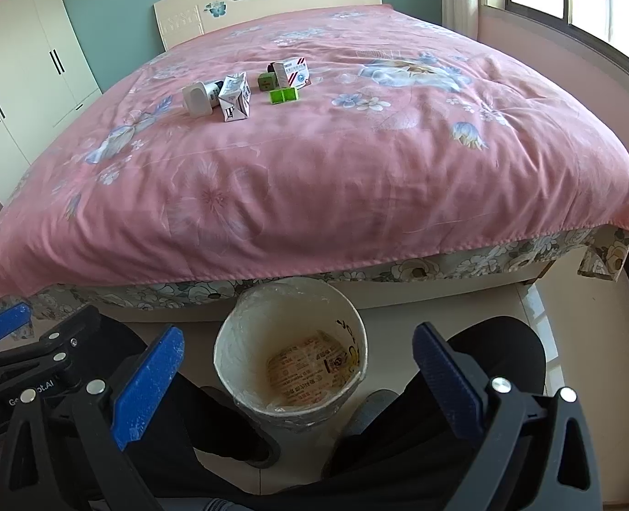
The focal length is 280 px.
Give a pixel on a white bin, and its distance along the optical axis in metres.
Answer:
(291,361), 0.683 metres

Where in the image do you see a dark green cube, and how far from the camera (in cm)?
[266,81], 46.0 cm

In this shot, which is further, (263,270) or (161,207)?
(263,270)

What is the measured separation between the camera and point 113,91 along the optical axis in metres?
0.94

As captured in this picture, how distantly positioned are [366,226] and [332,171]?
0.08 m

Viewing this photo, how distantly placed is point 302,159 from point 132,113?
59.4cm

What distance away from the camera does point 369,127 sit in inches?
12.61

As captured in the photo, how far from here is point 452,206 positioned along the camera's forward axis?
1.036ft

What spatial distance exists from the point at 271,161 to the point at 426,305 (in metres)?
0.63

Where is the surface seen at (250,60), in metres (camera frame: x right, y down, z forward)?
(-0.180, -0.576, 0.667)

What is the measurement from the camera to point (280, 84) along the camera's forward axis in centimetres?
44.7

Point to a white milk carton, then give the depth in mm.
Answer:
(235, 98), 357 mm

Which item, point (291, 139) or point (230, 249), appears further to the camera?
point (230, 249)

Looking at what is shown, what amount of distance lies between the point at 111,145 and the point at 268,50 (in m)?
0.57

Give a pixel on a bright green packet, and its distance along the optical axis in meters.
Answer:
(284, 95), 0.393 meters

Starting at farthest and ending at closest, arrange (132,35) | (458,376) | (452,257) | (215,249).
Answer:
(132,35) > (452,257) > (215,249) > (458,376)

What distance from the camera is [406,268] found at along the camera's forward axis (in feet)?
1.50

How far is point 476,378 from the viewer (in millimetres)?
72

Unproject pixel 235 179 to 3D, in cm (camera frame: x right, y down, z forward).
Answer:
(-9.5, -9.2, 32.0)

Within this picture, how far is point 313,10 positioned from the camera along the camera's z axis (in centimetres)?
148.0

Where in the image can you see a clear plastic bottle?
(199,97)

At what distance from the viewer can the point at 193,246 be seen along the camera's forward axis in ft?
1.15
